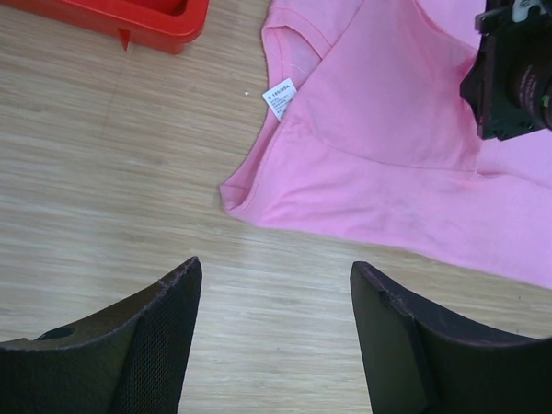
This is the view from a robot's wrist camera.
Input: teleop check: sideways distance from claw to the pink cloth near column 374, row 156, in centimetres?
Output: It's 9.4 cm right.
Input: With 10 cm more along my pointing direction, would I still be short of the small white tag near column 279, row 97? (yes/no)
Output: yes
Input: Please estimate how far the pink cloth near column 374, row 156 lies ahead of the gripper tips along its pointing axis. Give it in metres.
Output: 0.202 m more.
